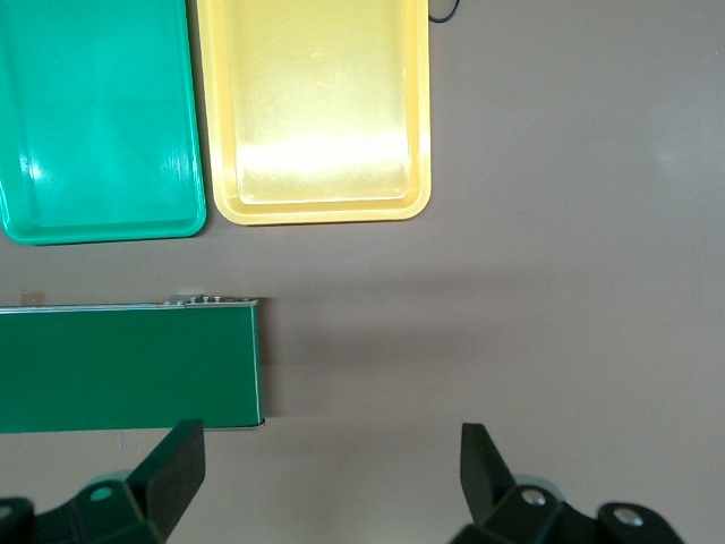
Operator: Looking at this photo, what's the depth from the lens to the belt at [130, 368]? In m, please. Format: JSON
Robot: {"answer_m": 0.518}
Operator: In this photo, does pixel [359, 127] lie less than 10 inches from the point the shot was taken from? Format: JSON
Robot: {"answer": false}
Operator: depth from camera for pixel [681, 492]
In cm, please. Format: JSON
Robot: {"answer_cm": 62.9}
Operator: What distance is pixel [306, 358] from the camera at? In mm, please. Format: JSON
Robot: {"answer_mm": 590}
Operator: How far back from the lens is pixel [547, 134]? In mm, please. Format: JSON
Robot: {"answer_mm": 552}
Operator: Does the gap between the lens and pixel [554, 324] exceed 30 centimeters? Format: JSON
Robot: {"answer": true}
